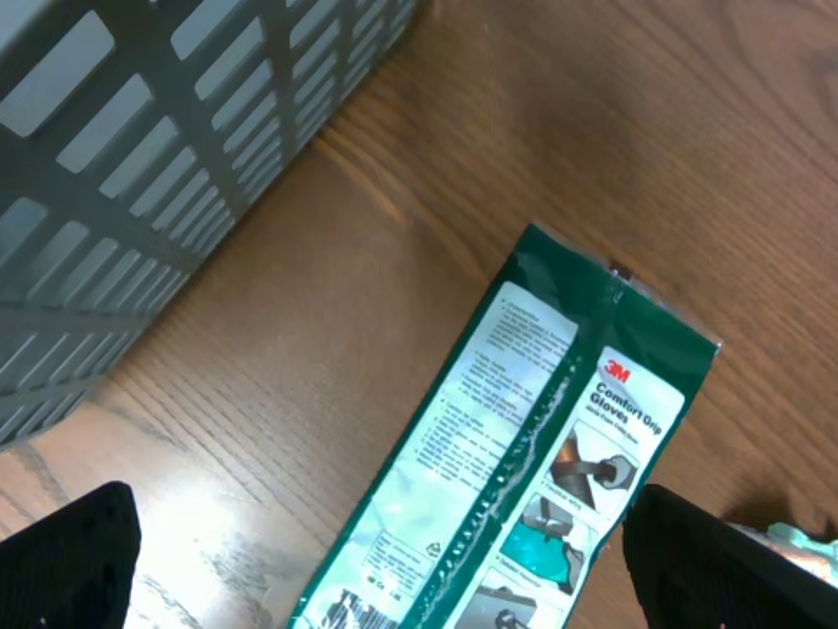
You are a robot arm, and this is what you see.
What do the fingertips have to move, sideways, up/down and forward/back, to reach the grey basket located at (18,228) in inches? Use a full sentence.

The TCP reaches the grey basket located at (18,228) after a tool-frame translation of 3.1 inches to the left, 1.4 inches up and 2.0 inches forward.

